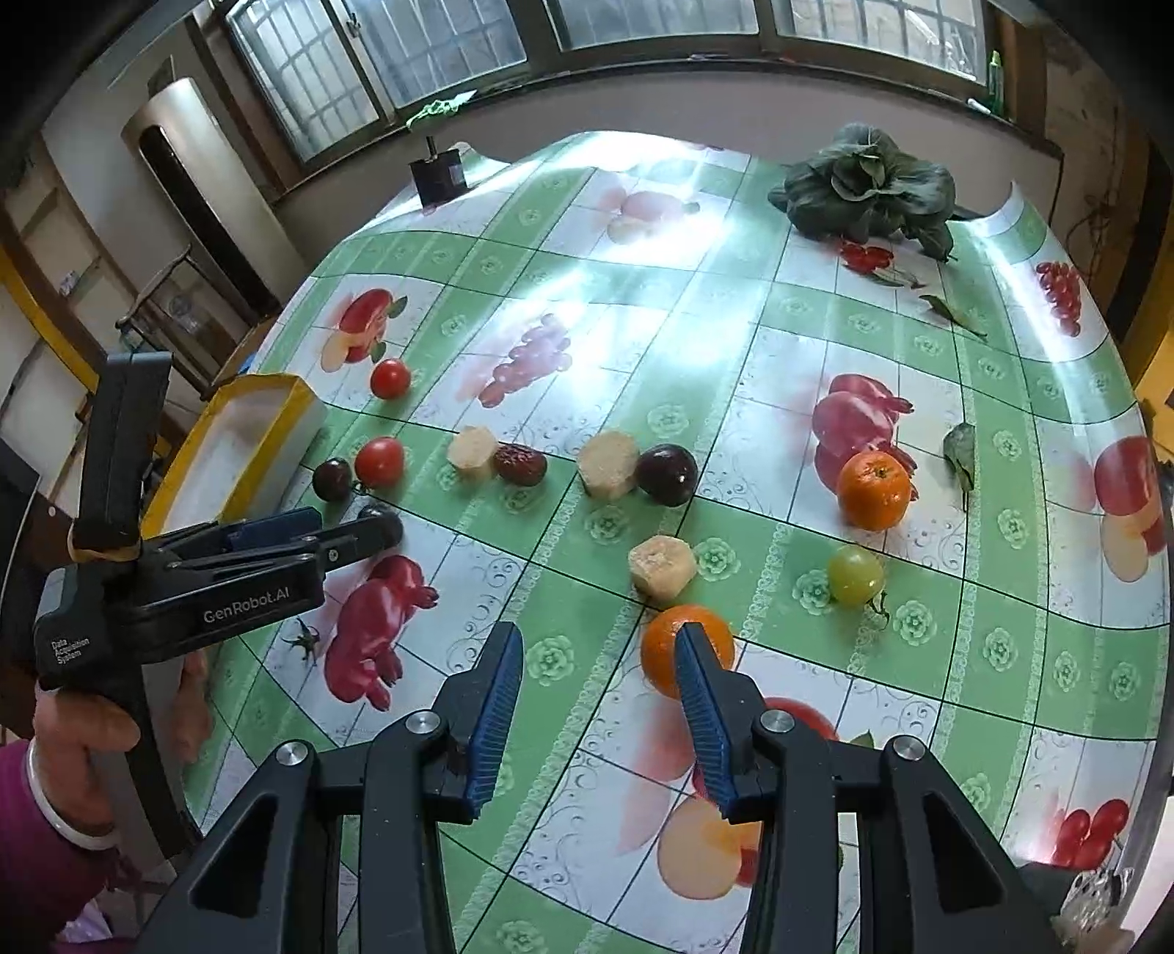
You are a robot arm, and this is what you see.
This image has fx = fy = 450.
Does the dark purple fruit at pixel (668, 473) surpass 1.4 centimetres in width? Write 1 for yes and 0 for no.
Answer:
1
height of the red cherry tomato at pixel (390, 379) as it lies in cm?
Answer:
2.4 centimetres
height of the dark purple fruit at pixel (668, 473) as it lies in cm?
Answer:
2.4 centimetres
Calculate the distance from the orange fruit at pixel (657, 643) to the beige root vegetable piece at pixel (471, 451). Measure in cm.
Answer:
14.8 centimetres
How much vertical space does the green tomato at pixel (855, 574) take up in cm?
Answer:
2.0 centimetres
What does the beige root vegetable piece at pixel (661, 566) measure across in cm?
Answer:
2.6 centimetres
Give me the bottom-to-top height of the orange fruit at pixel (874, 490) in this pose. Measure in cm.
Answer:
2.9 centimetres
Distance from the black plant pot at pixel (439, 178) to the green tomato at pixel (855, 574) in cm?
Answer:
53.7 centimetres
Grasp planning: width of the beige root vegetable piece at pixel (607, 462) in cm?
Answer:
2.8 centimetres
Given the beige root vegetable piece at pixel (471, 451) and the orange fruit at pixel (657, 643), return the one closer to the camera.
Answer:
The orange fruit
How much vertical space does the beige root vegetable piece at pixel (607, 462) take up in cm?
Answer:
1.8 centimetres
